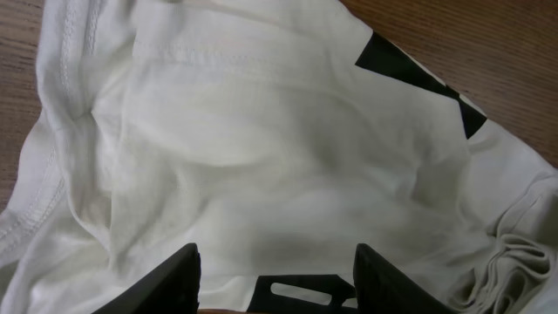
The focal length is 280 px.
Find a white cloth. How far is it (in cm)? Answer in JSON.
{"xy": [220, 139], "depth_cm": 15.0}
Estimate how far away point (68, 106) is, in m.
0.13
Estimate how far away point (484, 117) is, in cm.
17.5
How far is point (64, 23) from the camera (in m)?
0.12
